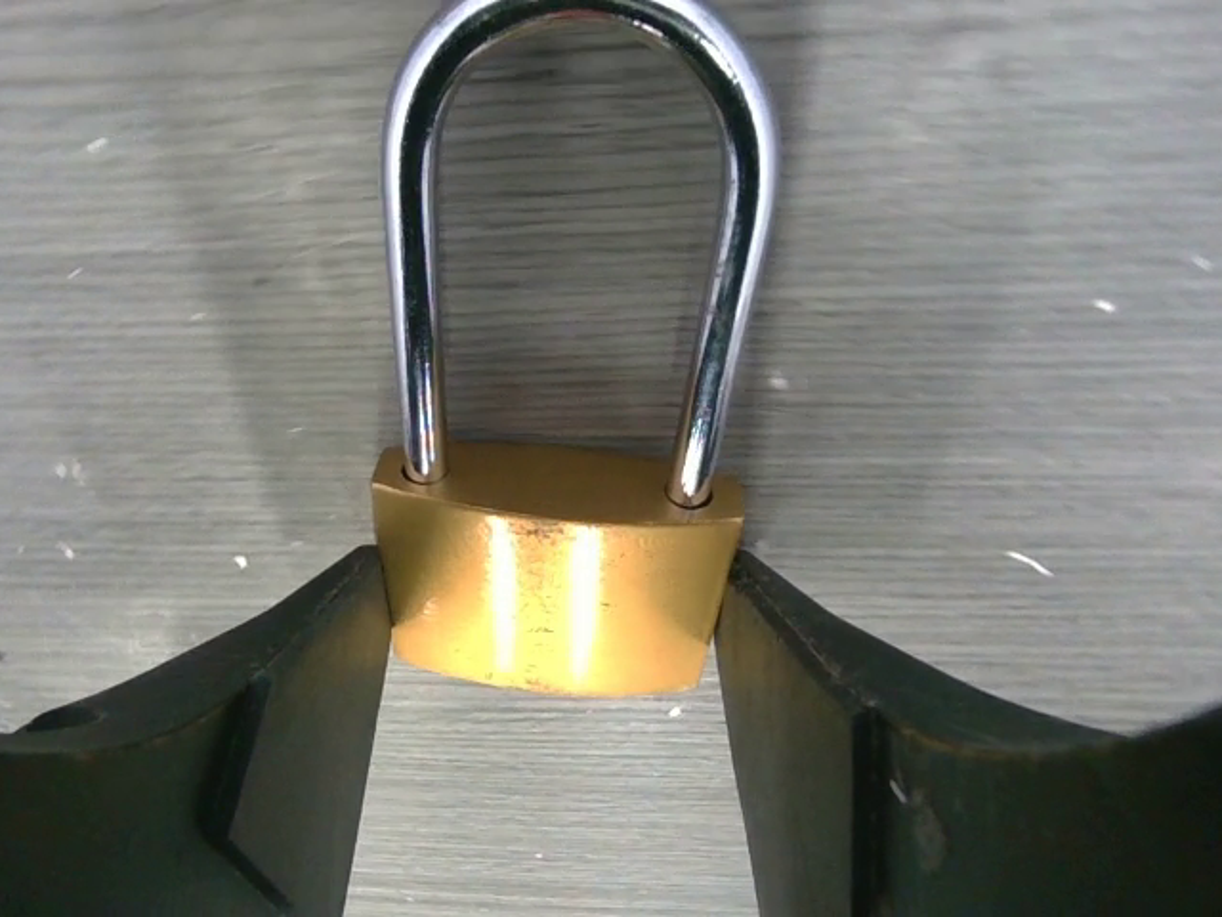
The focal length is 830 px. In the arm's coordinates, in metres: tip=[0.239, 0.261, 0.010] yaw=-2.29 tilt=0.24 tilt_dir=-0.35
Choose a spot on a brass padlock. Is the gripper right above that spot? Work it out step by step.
Brass padlock: at (556, 549)
Going straight down, the gripper lands at: (549, 568)
Offset right in the image ≈ 0.003 m
Offset up in the image ≈ 0.018 m
Image right, in the arm's axes = (cos(yaw), sin(yaw)) = (cos(-2.29), sin(-2.29)) = (-0.659, -0.752)
Image up, in the arm's axes = (-sin(yaw), cos(yaw)) = (0.752, -0.659)
Move = offset right × image right + offset up × image up = 0.003 × (-0.659, -0.752) + 0.018 × (0.752, -0.659) = (0.012, -0.014) m
Goal = tip + move = (0.239, 0.261) + (0.012, -0.014) = (0.251, 0.247) m
Length of the move = √(0.012² + (-0.014)²) = 0.018 m
Lined up (within 0.02 m)? 0.018 < 0.02, so yes
